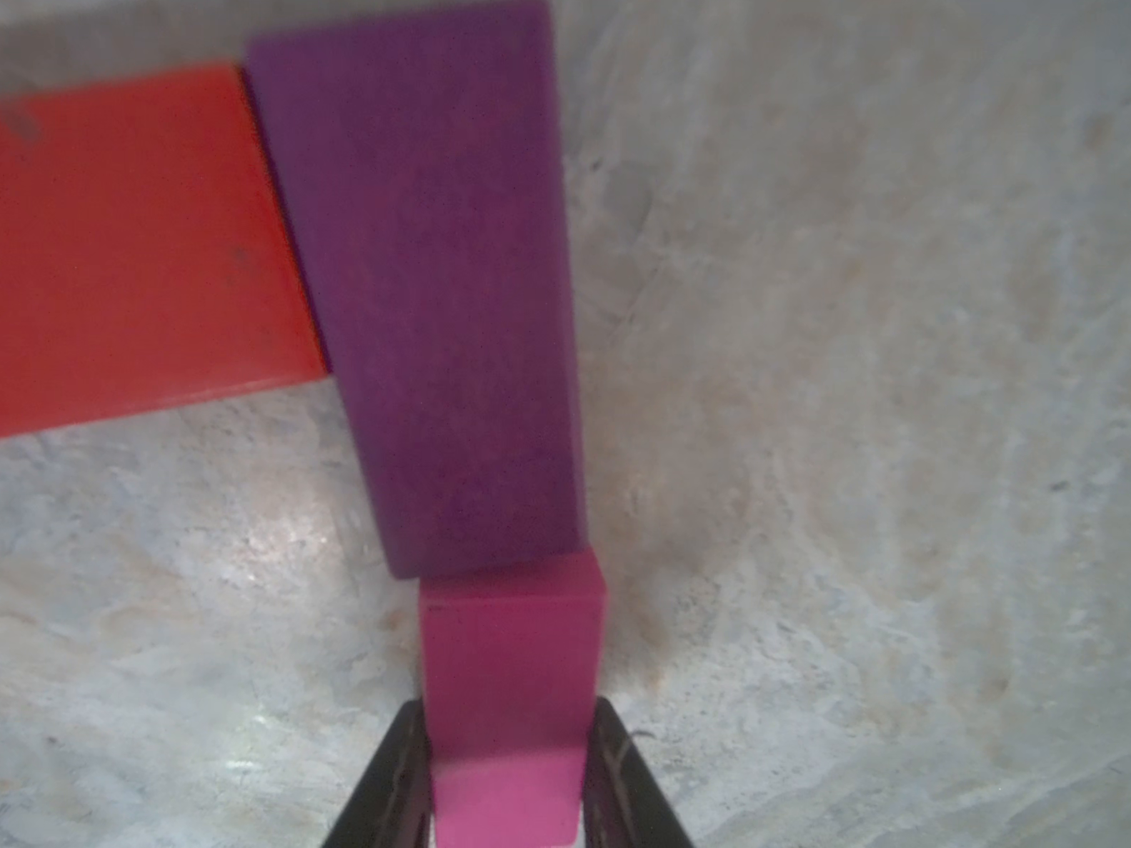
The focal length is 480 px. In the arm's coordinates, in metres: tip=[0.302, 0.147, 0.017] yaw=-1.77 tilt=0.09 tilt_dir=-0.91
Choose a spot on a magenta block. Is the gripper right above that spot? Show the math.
Magenta block: at (510, 643)
Where the gripper would land: (508, 714)
Error right in the image ≈ -0.001 m
Error up in the image ≈ 0.028 m
Image right, in the arm's axes = (cos(yaw), sin(yaw)) = (cos(-1.77), sin(-1.77)) = (-0.198, -0.980)
Image up, in the arm's axes = (-sin(yaw), cos(yaw)) = (0.980, -0.198)
Move = error right · image right + error up · image up = -0.001 · (-0.198, -0.980) + 0.028 · (0.980, -0.198) = (0.028, -0.005) m
Target = tip + move = (0.302, 0.147) + (0.028, -0.005) = (0.330, 0.142) m
Distance to move = √(0.028² + (-0.005)²) = 0.028 m
Lined up (within 0.02 m)? 0.028 ≥ 0.02, so no
